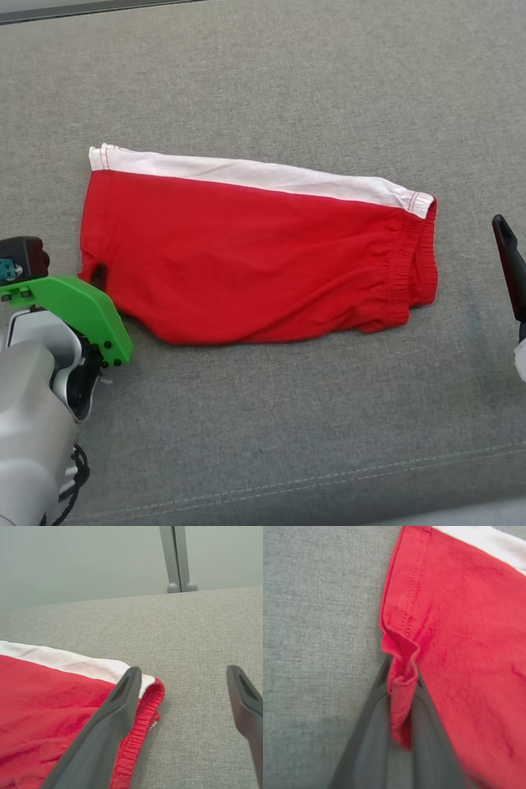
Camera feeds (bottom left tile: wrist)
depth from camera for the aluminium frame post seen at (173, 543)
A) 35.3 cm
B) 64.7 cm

B)

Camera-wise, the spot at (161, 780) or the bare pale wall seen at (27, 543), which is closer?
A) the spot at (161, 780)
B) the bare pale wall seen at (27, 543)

A)

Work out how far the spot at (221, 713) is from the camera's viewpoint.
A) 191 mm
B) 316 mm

A)

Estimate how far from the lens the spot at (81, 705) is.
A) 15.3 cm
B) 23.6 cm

B)

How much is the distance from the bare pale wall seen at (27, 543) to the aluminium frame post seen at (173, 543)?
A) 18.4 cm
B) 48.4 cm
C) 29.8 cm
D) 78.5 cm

B)

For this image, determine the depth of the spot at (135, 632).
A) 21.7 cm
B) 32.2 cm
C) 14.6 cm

B)

